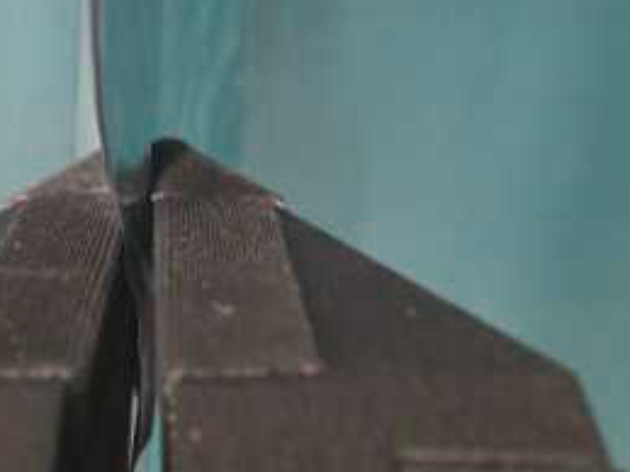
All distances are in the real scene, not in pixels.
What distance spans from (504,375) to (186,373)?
0.061 ft

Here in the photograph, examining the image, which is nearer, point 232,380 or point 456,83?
point 232,380

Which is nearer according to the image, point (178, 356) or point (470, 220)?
point (178, 356)

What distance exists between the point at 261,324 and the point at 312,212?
0.765ft

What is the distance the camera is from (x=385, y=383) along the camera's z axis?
9.0 centimetres

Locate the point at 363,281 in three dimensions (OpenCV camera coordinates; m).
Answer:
(0.003, 0.003, 0.108)

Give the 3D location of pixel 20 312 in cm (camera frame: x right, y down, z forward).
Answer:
(-1.9, 0.5, 10.3)

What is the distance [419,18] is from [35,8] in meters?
0.08

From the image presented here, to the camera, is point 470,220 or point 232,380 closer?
point 232,380

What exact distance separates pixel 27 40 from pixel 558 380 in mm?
230

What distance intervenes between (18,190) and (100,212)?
0.20 meters

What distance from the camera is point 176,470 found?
0.09 metres

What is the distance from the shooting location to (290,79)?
317 millimetres

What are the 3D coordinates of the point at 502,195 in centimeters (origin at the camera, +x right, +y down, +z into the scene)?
(3.9, -0.9, 33.8)

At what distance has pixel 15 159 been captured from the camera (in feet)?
1.04

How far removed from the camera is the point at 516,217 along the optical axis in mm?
341

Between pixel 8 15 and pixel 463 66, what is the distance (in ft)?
0.30

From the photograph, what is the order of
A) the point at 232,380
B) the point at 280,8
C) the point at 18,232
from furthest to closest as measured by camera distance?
1. the point at 280,8
2. the point at 18,232
3. the point at 232,380

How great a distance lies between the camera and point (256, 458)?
8.2 centimetres

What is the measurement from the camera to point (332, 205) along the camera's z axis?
33.2cm

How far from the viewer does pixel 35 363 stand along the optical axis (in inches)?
3.76

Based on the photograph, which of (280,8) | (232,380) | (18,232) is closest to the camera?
(232,380)

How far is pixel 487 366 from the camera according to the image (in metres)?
0.09
